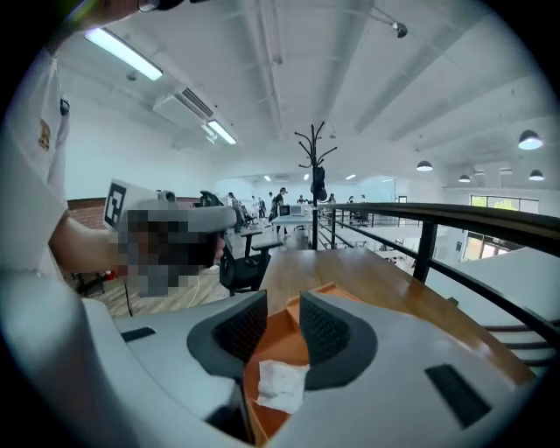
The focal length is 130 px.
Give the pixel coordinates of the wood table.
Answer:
(375,284)

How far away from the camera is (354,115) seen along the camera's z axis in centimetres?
330.0

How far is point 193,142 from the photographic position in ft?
10.849

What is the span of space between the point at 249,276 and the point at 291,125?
501.4 cm

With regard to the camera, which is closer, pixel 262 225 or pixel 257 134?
pixel 257 134

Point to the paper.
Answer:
[283, 385]

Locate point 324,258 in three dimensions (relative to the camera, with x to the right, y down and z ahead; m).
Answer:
(0.225, 0.162, 0.662)

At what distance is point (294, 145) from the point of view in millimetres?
4801

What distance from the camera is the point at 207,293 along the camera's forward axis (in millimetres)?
1561

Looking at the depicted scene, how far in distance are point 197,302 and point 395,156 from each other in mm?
8351

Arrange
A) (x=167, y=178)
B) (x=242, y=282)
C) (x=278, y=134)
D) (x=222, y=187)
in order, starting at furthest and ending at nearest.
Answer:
1. (x=222, y=187)
2. (x=278, y=134)
3. (x=167, y=178)
4. (x=242, y=282)

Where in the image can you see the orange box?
(328, 288)

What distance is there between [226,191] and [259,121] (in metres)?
3.329

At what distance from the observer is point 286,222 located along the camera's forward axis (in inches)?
92.22

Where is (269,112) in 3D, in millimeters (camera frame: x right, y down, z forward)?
(-332, -3479, 3246)

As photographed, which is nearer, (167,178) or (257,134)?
(167,178)

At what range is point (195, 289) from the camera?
5.273 ft

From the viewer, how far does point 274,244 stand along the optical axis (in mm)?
975

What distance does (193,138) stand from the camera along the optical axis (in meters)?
3.249

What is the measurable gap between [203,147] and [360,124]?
241.25 inches
